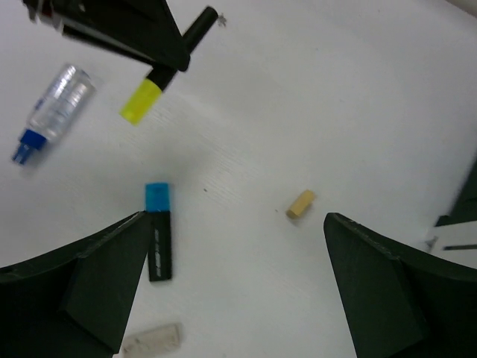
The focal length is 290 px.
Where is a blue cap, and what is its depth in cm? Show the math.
Pixel: (32, 141)
Edges: (18, 163), (37, 133)
Span in the image = √((37 - 18)² + (163 - 133)²) = 36 px
Actual span ≈ 3.7 cm
Depth = focal length · actual span / span in the image = 290 · 3.7 / 36 = 29.8 cm
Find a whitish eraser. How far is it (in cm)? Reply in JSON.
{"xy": [162, 339], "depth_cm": 28.5}
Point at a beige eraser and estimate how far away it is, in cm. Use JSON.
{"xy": [305, 199], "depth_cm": 32.7}
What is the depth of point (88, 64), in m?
0.373
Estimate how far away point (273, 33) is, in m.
0.412
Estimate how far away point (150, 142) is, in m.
0.351
